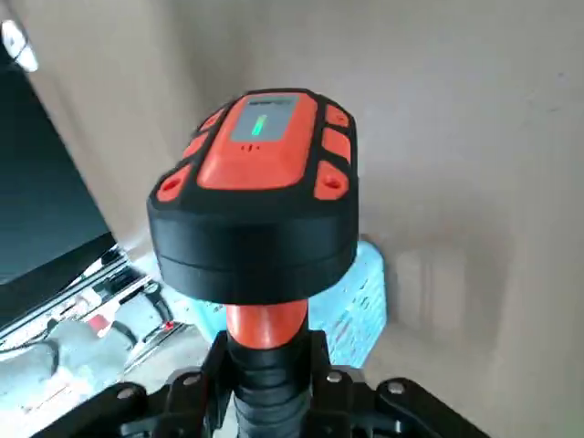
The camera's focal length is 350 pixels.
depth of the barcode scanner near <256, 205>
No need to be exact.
It's roughly 10 centimeters from the lens.

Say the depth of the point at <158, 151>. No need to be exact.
Maybe 81 centimeters.

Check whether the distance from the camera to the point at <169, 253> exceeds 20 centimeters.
No

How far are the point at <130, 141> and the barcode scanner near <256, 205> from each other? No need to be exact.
About 91 centimeters, straight-line.

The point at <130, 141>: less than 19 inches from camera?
No

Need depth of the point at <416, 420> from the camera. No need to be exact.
It's about 9 centimeters away.

